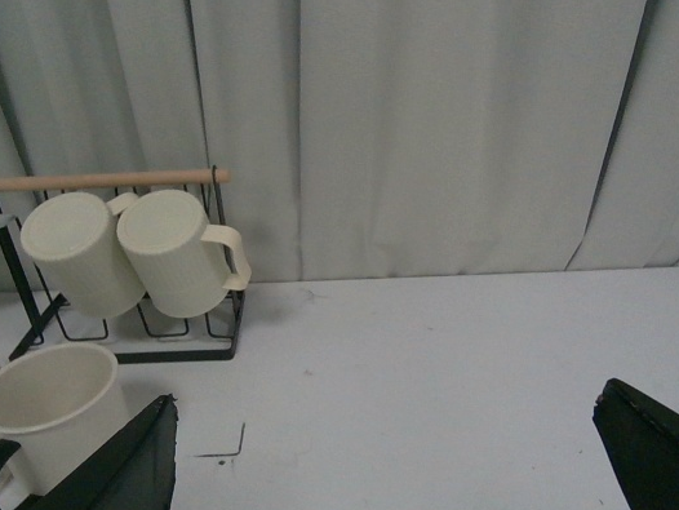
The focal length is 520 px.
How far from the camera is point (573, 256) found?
646 mm

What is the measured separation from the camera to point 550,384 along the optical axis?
48.0cm

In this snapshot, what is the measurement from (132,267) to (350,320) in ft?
0.780

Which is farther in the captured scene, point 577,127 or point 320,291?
point 320,291

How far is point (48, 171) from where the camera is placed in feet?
1.793

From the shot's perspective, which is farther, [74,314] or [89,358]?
[74,314]

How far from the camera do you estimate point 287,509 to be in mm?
362

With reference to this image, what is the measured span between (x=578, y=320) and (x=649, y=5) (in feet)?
1.031

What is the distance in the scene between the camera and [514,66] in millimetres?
513

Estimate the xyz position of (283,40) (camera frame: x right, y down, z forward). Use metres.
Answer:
(-0.052, -0.198, 0.485)

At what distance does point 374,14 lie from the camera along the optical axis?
474mm

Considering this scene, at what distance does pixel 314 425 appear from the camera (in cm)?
43.4

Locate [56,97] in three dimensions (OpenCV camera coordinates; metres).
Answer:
(-0.269, -0.149, 0.484)

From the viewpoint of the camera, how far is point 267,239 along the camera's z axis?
60.6 centimetres

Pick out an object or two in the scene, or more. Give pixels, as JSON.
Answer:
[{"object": "cup", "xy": [44, 412]}]

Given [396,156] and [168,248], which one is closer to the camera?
[168,248]

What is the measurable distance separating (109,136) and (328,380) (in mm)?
333

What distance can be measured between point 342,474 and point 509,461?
132mm
